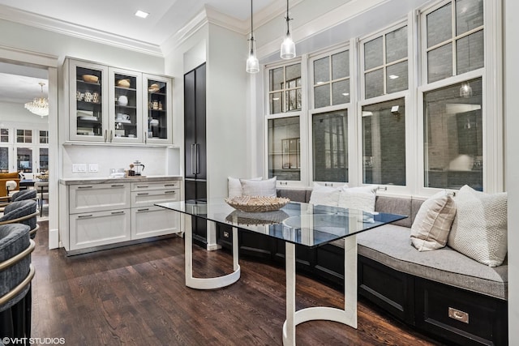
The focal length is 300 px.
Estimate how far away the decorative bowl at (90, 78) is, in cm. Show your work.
Opposite edges: (81, 77), (99, 80)
Real span ≈ 24.8 cm
Span in the image = √((99 - 81)² + (80 - 77)²) = 18 px
Distance = focal length × real span / span in the image = 300 × 24.8 / 18 = 413.3 cm
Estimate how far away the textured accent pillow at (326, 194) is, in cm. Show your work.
Opposite edges: (311, 192), (339, 198)
Real span ≈ 31.3 cm
Span in the image = √((339 - 311)² + (198 - 192)²) = 29 px
Distance = focal length × real span / span in the image = 300 × 31.3 / 29 = 323.8 cm
